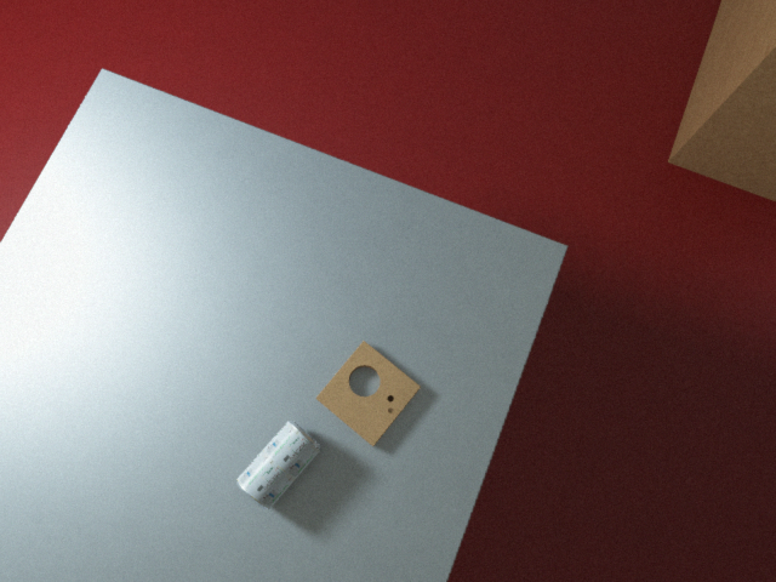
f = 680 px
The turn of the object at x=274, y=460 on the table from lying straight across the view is 49°.
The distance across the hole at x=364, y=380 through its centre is 5cm.
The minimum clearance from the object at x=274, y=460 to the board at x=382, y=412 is 5cm.
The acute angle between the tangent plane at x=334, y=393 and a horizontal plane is 0°.
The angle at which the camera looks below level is 76°.
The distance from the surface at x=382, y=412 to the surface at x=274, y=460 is 18cm.
